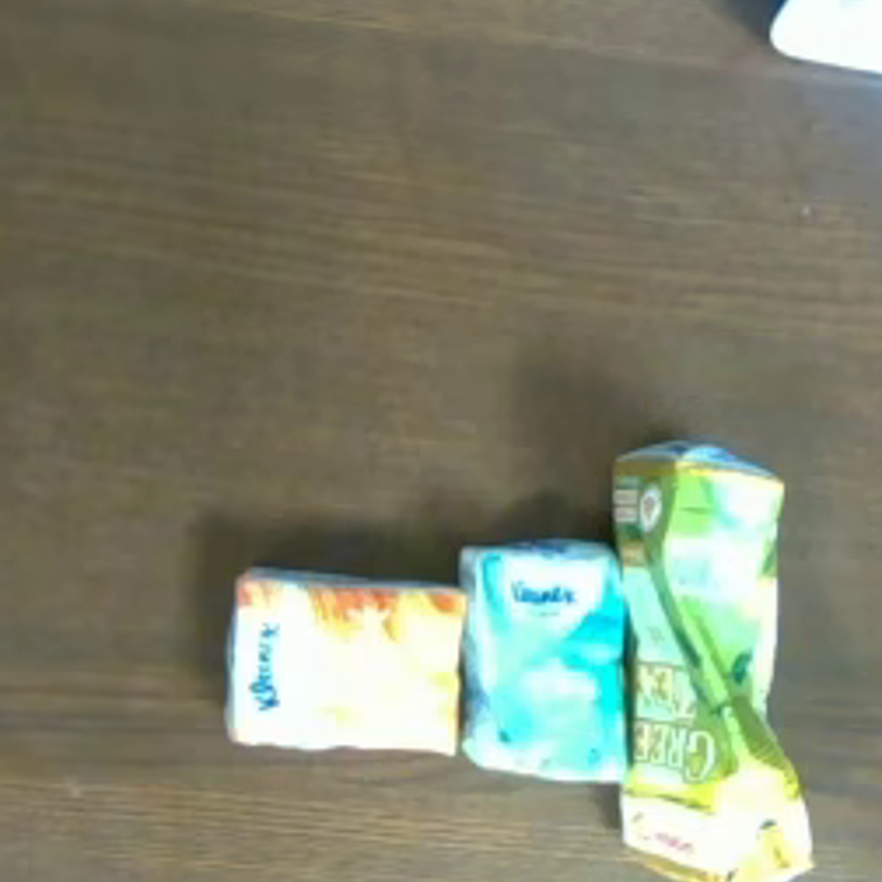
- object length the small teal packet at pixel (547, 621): 73mm.
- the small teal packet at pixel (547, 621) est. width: 50mm.
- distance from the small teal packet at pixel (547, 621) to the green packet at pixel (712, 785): 70mm.
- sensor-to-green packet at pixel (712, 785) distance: 349mm.
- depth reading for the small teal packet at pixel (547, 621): 369mm.
